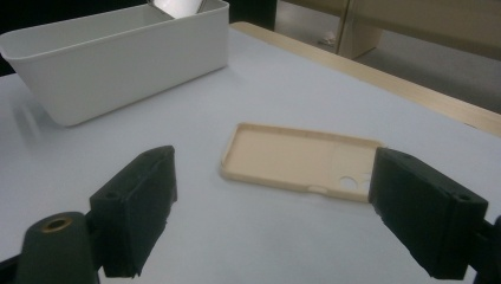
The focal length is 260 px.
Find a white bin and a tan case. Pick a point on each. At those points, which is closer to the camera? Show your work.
White bin: pixel (119, 60), depth ≈ 30.8 cm
Tan case: pixel (295, 157), depth ≈ 27.6 cm
Depths: 27.6 < 30.8
Closer to the camera: tan case
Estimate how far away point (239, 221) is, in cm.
22.3
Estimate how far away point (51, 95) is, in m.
0.28
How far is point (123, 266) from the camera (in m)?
0.07
